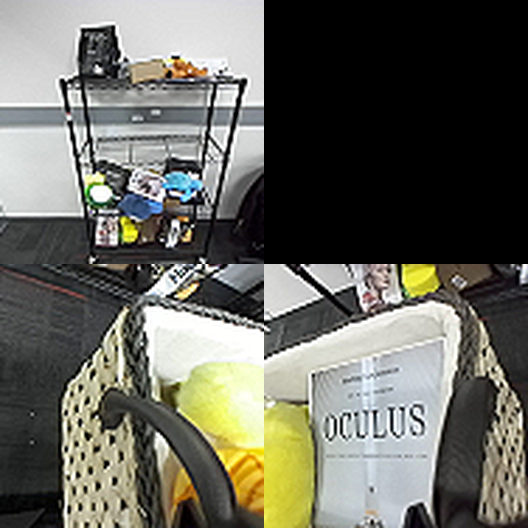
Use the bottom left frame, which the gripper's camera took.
### which of the spot at (223, 282) and the spot at (138, 276) does the camera see from farther away
spot at (223, 282)

### How much farther than the spot at (150, 307) is the spot at (96, 341) from the camera? [millimetres] Digits only.
824

### Report the point-to-point distance between the spot at (96, 341) and the spot at (189, 346). [millimetres] Digits only.
822

### depth of the spot at (113, 296)
[millimetres] Digits only.
1125

### How far is the spot at (189, 346) from where the picture was taken? [millimetres] Digits only.
253

### Camera distance of the spot at (172, 327)? [millimetres] Digits only.
231

